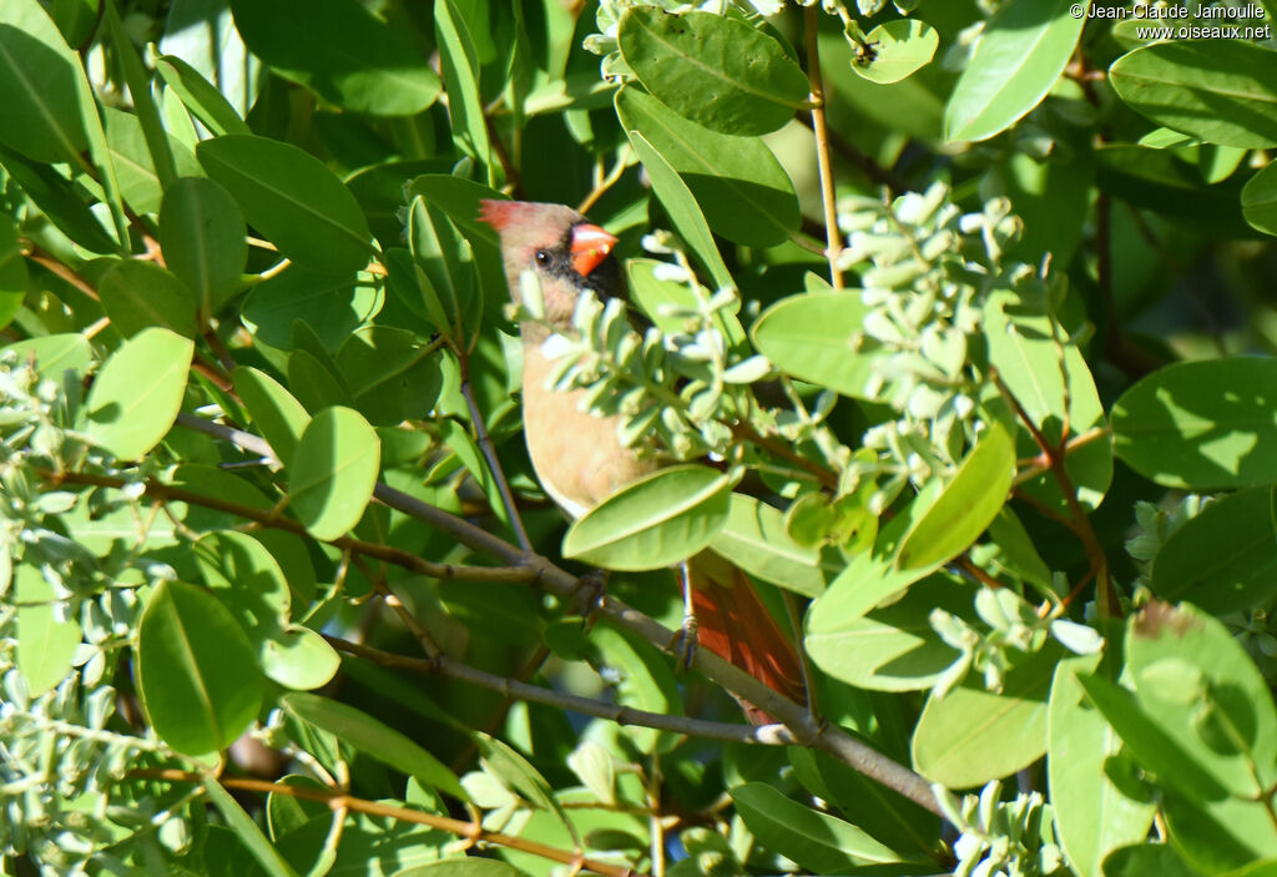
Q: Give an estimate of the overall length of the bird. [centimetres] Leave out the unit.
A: 23.1
